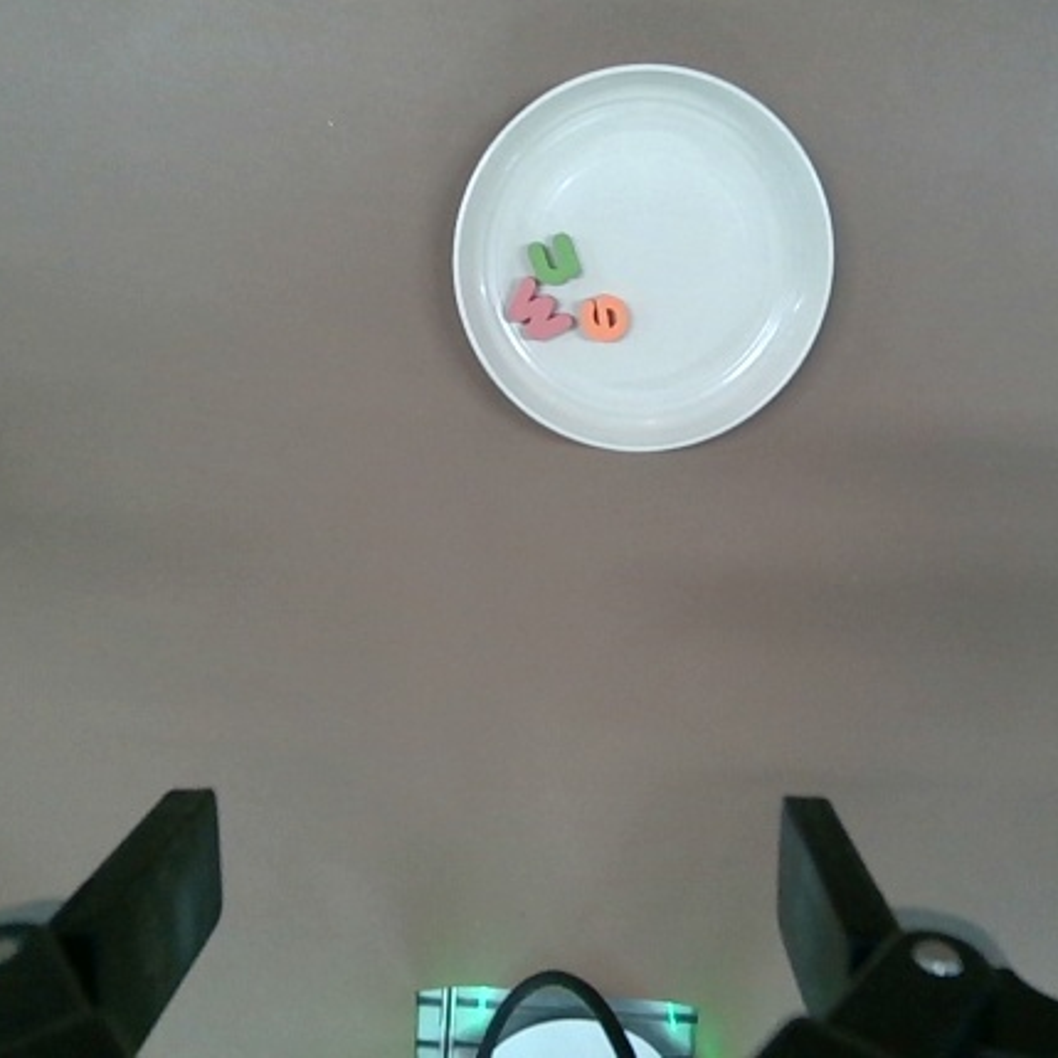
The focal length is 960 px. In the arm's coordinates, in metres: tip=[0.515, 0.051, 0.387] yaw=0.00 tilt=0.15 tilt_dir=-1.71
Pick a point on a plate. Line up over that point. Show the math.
Plate: pixel (681, 188)
Going straight down, the gripper lands at: (558, 401)
Gap right in the image ≈ 0.067 m
Gap up in the image ≈ 0.113 m
Image right, in the arm's axes = (cos(yaw), sin(yaw)) = (cos(0.00), sin(0.00)) = (1.000, 0.000)
Image up, in the arm's axes = (-sin(yaw), cos(yaw)) = (0.000, 1.000)
Move = gap right × image right + gap up × image up = 0.067 × (1.000, 0.000) + 0.113 × (0.000, 1.000) = (0.067, 0.113) m
Target = tip + move = (0.515, 0.051) + (0.067, 0.113) = (0.582, 0.164) m
Length of the move = √(0.067² + 0.113²) = 0.131 m
Lined up to begin with (within 0.02 m)? 0.131 ≥ 0.02, so no
